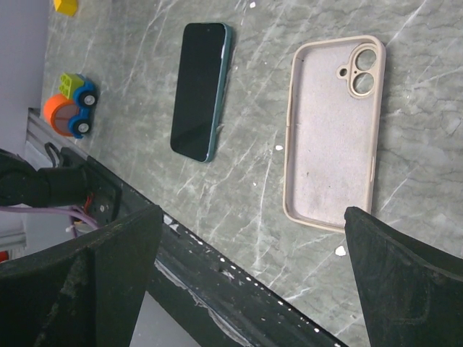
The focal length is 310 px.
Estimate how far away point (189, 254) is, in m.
0.376
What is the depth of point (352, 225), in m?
0.136
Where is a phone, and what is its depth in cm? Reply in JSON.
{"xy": [205, 41], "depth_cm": 32.9}
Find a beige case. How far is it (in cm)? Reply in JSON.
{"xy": [333, 110], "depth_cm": 25.7}
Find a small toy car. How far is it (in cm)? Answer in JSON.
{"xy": [67, 108], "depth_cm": 48.0}
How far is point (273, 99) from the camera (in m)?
0.294
